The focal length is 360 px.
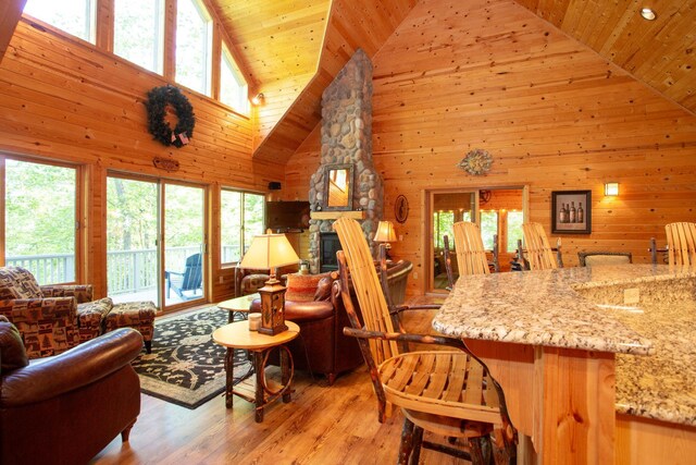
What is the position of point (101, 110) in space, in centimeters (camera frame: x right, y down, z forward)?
(-306, -151, 451)

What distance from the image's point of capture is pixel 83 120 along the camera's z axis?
433 cm

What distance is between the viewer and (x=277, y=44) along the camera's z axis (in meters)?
6.38

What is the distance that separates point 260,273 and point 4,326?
179 inches

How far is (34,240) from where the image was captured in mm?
4070

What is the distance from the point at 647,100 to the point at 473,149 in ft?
8.29

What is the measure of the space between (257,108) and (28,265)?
4.49 m

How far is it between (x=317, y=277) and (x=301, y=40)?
459 cm

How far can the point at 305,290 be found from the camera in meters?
3.58

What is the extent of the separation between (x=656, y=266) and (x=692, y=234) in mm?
836

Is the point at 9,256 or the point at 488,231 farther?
the point at 488,231

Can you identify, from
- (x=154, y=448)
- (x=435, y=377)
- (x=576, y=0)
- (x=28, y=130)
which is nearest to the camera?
(x=435, y=377)

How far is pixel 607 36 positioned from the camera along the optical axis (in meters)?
5.06

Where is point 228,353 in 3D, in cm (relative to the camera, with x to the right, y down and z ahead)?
(-85, 86, 258)

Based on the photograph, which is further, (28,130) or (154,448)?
(28,130)

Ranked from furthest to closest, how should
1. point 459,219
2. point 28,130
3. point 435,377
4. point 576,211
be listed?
point 459,219 > point 576,211 > point 28,130 > point 435,377

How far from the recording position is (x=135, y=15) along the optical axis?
16.1ft

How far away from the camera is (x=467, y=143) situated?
6461 millimetres

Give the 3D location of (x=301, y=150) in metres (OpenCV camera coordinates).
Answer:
(-1.01, -1.78, 7.93)

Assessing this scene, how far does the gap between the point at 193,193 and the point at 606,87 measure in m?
6.74

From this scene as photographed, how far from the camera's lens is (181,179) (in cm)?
557

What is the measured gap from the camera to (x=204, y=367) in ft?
10.8

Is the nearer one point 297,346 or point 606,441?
point 606,441
